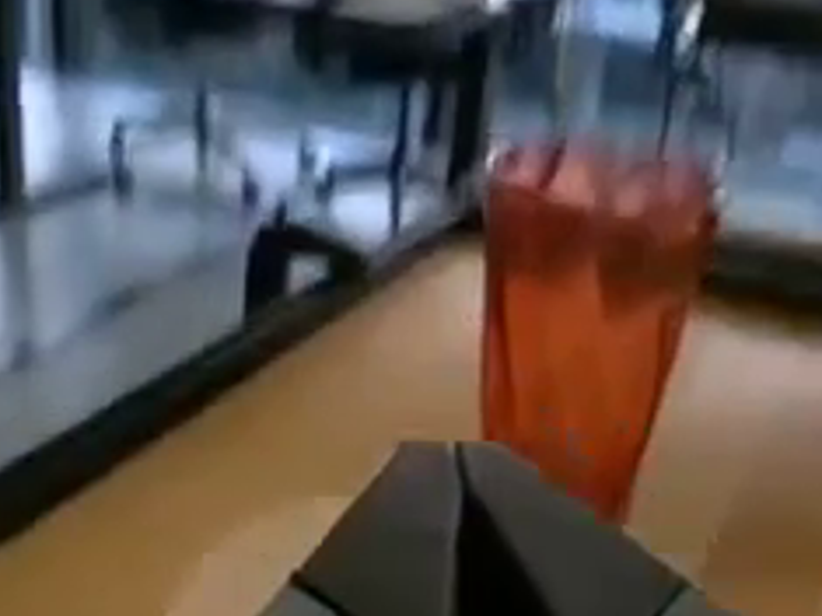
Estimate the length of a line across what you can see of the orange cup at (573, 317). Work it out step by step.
Real size ≈ 7.8 cm
Edges: (484, 290), (678, 350)
Size in the image = sqrt((678 - 484)^2 + (350 - 290)^2) = 203 px
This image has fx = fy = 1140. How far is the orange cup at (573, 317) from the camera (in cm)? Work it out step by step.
Distance from the camera = focal length * real size / size in the image = 1140 * 7.8 / 203 = 43.8 cm
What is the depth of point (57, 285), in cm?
281.2
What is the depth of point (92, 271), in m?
2.895
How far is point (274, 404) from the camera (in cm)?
57.9
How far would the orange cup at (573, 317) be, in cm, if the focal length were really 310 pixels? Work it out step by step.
Distance from the camera = focal length * real size / size in the image = 310 * 7.8 / 203 = 11.9 cm
